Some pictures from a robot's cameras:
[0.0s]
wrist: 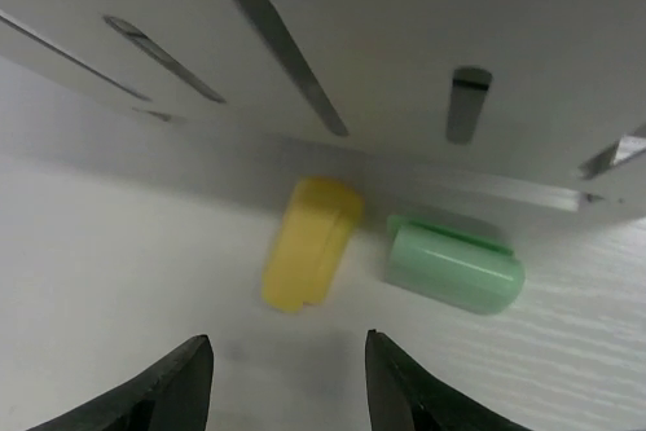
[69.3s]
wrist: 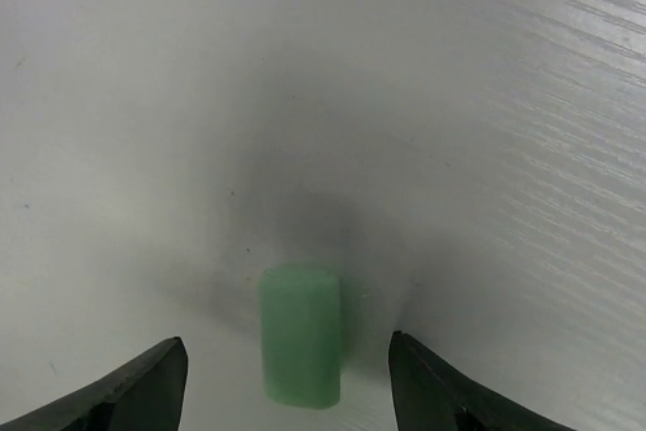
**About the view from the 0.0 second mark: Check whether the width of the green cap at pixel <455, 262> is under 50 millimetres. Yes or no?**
yes

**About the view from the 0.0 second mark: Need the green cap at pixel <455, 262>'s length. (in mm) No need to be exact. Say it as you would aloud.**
forty millimetres

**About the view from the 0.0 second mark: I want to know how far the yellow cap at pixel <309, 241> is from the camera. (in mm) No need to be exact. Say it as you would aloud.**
one hundred sixty-seven millimetres

